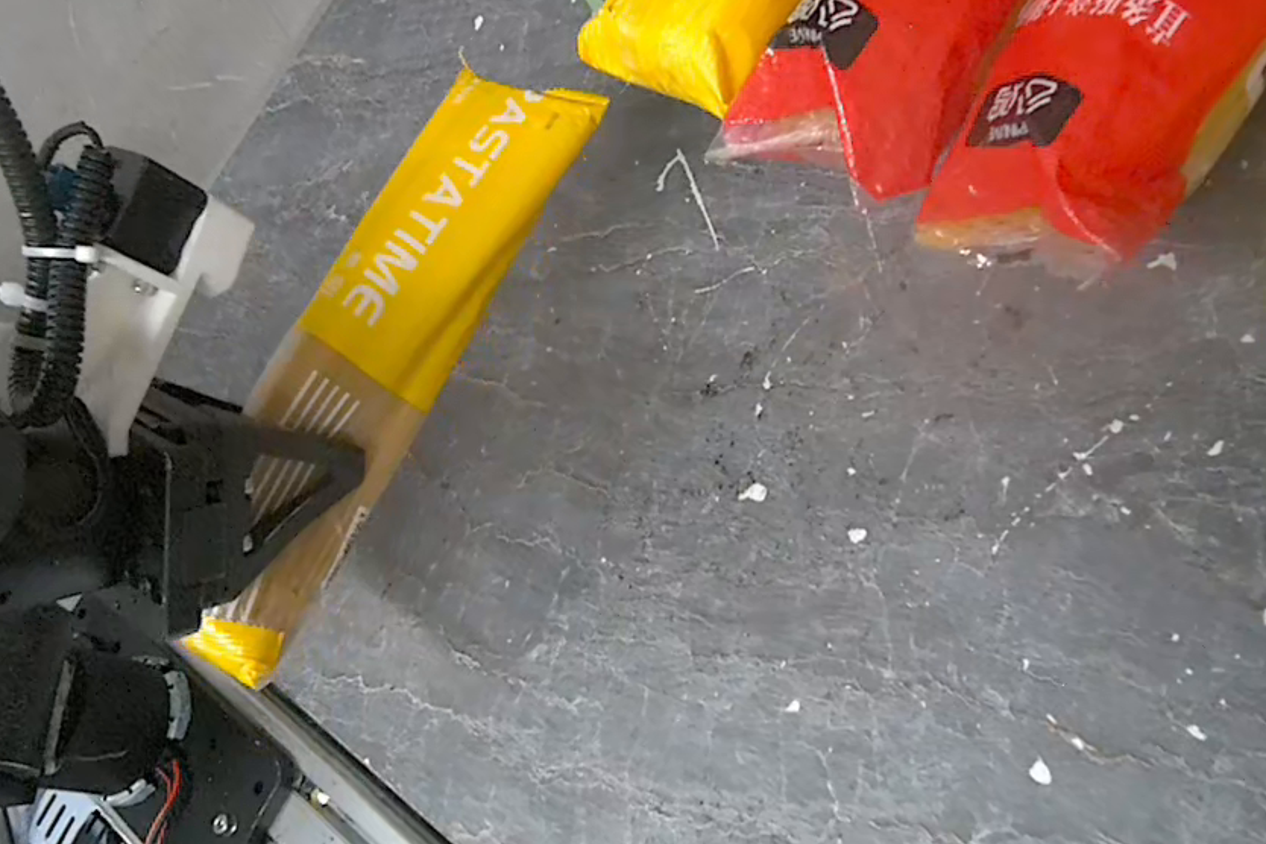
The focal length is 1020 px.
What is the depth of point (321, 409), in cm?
42.7
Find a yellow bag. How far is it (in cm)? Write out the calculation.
Position in the image: (357, 375)
Edges: (301, 319), (436, 398)
Apparent size = √((436 - 301)² + (398 - 319)²) = 156 px
Physical size ≈ 6.4 cm
Distance = focal length × physical size / apparent size = 1020 × 6.4 / 156 = 41.8 cm
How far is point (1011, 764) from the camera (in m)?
0.380
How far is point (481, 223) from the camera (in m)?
0.447
